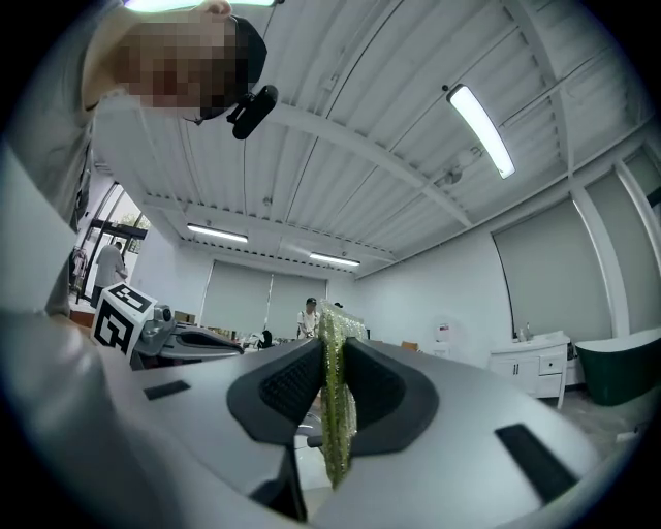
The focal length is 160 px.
What is the depth value of the point at column 384, row 150? (Unit: feet) Digits only. Answer: 4.6
Is the point at column 313, row 210 or the point at column 271, row 329 the nearer one? Answer: point at column 313, row 210
What is the depth value of the point at column 438, row 280? (Unit: feet) Digits only. Answer: 9.2
